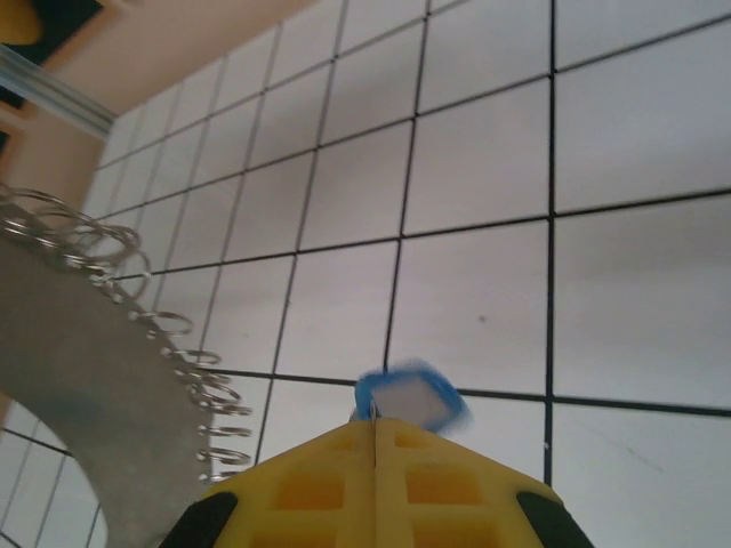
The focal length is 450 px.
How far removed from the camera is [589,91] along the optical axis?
0.265 metres

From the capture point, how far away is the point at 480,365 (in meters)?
0.249

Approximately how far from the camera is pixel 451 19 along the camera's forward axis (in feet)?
1.157

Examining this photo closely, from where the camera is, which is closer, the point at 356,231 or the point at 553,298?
the point at 553,298

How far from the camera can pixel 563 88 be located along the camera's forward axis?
0.275 meters

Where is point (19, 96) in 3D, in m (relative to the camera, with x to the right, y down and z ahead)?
(-0.539, -0.285, 0.699)

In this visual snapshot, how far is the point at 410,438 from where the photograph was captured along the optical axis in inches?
3.19

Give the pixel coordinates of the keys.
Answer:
(408, 397)

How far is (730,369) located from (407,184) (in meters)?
0.212

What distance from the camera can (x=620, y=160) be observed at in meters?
0.241

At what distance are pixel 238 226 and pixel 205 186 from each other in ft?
0.324

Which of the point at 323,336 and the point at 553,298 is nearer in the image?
the point at 553,298

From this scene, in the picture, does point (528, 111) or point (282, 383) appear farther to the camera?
point (282, 383)

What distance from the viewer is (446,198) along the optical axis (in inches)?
11.82

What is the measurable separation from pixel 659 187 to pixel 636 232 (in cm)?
2.5

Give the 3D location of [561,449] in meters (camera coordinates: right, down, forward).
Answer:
(0.093, 0.081, 0.212)

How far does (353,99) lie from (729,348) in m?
0.321

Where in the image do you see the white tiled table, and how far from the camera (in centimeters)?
[491, 171], 28.6 centimeters

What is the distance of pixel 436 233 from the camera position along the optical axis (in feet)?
0.968

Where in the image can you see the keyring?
[86,383]
